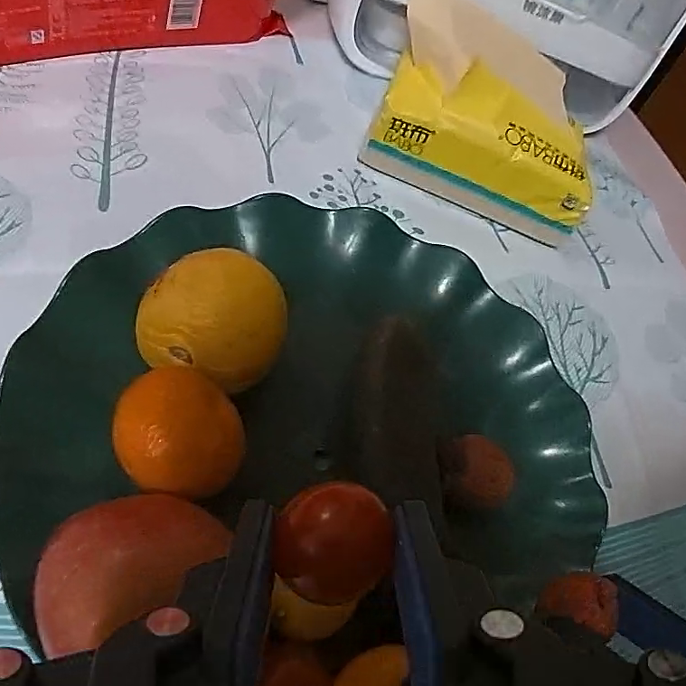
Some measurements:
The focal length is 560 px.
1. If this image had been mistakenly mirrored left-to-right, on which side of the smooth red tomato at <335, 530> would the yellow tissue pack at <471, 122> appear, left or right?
left
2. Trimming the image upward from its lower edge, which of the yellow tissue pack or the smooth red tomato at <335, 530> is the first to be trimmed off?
the smooth red tomato
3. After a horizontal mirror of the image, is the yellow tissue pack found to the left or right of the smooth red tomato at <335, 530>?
left
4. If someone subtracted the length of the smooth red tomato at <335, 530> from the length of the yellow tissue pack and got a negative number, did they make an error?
yes
